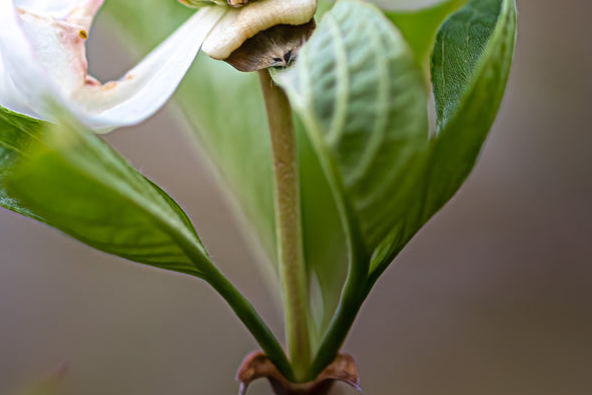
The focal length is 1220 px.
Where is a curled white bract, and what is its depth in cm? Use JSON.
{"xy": [57, 59], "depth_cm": 9.1}
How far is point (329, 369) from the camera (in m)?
0.092
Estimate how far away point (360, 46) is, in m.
0.082
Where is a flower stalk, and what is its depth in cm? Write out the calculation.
Position in the image: (289, 225)
Endpoints: (265, 69), (303, 381)
Span in the image = √((303 - 265)² + (381 - 69)²) = 314 px
Physical span ≈ 2.4 cm
Depth = focal length · physical span / span in the image = 1220 · 2.4 / 314 = 9.3 cm
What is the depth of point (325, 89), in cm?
8.0
